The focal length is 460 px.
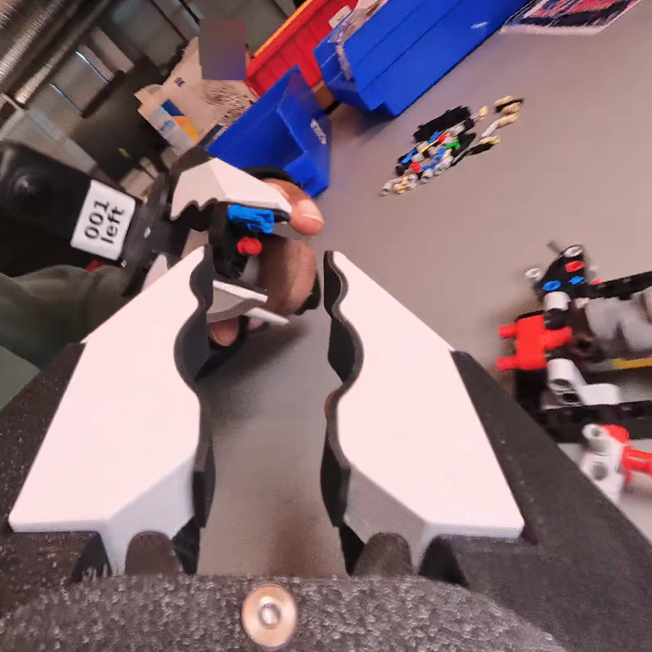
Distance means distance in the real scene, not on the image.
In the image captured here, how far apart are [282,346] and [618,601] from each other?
292 millimetres

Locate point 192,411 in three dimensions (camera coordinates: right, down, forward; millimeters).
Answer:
(-24, 14, 78)

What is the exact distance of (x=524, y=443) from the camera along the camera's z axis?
0.080m

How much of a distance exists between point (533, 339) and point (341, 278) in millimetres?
91

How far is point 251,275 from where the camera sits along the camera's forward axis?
0.251m

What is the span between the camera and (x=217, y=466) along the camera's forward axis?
0.975 feet

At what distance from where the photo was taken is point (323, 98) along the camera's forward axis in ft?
2.465

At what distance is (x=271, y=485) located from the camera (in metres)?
0.254

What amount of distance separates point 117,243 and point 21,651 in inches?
9.80

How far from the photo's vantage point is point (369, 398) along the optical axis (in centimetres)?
8.4

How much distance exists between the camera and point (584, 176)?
0.258 metres

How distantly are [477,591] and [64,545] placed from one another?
5.2 centimetres

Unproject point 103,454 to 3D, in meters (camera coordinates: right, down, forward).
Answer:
(-0.035, 0.020, 0.069)

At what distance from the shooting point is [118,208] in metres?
0.255

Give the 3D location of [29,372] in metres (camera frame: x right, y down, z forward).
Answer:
(-0.216, 0.033, 0.308)

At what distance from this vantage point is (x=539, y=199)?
0.268 m
